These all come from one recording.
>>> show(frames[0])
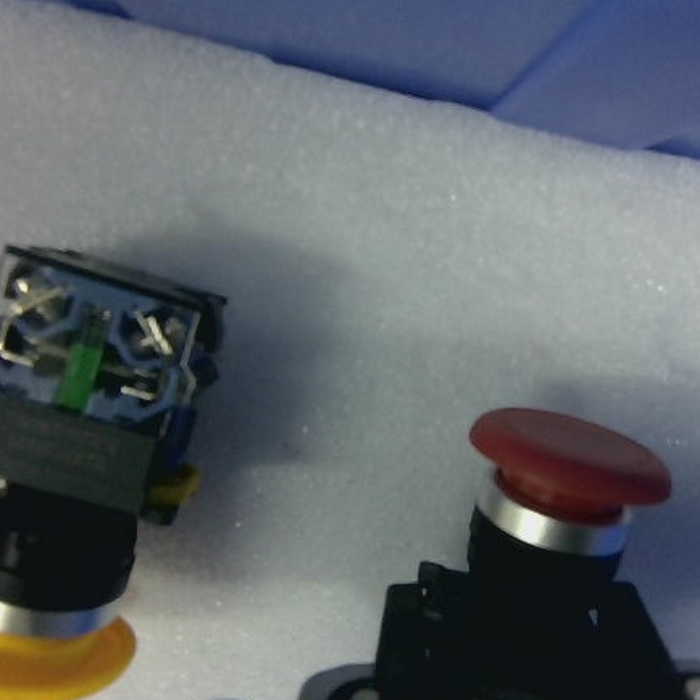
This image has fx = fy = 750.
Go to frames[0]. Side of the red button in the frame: right.
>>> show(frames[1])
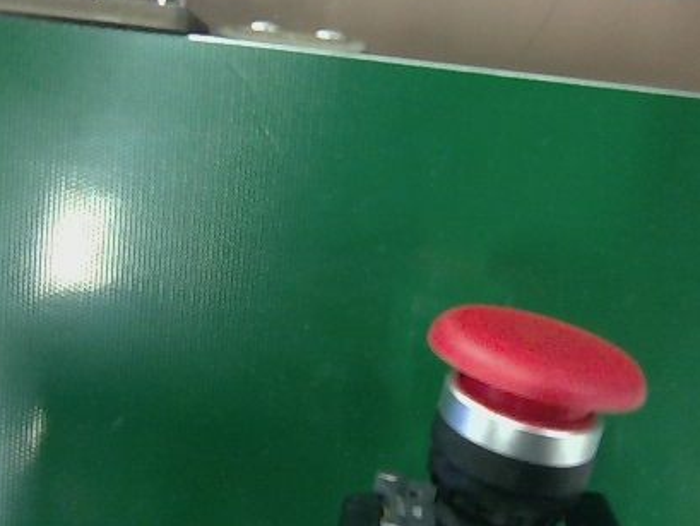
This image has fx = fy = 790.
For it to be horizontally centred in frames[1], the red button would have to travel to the left.
